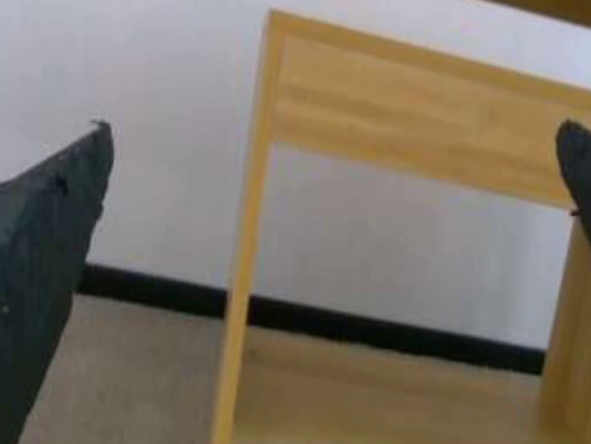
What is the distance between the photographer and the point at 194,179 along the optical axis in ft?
3.483

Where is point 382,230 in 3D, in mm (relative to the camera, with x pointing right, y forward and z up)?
(166, 1093, -11)

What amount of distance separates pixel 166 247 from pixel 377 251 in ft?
1.317

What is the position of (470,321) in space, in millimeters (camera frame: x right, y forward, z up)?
(341, 1128, -144)

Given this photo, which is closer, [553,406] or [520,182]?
[520,182]

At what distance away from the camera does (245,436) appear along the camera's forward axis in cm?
65.4

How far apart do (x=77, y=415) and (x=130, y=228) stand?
0.357 m

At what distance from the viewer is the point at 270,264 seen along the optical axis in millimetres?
1098

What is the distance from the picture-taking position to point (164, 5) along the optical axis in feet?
3.294

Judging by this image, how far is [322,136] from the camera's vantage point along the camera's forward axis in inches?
18.55

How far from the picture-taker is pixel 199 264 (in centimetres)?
108.9

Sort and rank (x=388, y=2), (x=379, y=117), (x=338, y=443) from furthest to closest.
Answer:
(x=388, y=2) > (x=338, y=443) > (x=379, y=117)

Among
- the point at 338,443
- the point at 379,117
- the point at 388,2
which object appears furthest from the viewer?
the point at 388,2

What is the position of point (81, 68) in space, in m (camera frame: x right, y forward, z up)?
(-0.389, 1.014, 0.209)

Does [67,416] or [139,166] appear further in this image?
[139,166]

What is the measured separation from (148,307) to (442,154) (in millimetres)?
711

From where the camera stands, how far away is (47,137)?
1031 millimetres

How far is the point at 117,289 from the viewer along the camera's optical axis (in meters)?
1.073

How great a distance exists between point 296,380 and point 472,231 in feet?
1.631

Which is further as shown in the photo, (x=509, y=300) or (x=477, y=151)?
(x=509, y=300)

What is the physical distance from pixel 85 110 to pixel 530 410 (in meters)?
0.831

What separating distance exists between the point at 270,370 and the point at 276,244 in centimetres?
34.1

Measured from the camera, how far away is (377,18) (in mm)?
1006
